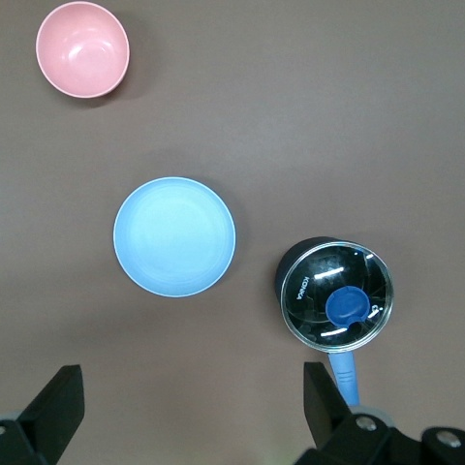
**Which way across the photo must the light blue plate at pixel (x=173, y=232) be dragged so that it reaches the pink plate at pixel (x=81, y=44)? Answer right or left.**
Left

**Is the light blue plate at pixel (x=173, y=232) over 400 millimeters across? Reply YES or NO.**
NO

**If the robot picked up the light blue plate at pixel (x=173, y=232), which way would it have to carry it in the image to reach the pink plate at pixel (x=81, y=44), down or up?**
Up

